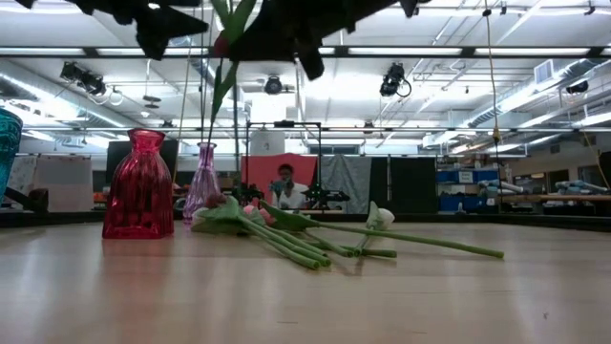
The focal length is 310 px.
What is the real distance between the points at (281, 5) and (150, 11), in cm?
22.2
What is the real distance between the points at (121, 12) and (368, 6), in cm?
28.9
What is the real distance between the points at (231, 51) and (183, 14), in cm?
10.4
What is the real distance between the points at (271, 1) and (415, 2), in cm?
14.9
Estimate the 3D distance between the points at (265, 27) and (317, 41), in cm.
5.9
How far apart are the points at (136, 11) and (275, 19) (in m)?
0.194
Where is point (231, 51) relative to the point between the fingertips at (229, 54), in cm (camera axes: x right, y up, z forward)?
0.4, 0.2, -0.7
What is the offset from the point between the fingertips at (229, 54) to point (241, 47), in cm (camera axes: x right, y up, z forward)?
1.6, 0.4, -1.3
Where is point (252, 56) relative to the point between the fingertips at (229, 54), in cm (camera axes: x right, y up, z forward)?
2.7, -0.3, -0.3
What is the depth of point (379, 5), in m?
0.335
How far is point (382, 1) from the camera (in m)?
0.332
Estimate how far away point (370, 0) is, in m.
0.326
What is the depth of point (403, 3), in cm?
34.5
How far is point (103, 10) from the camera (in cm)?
36.4
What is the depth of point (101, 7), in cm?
35.9
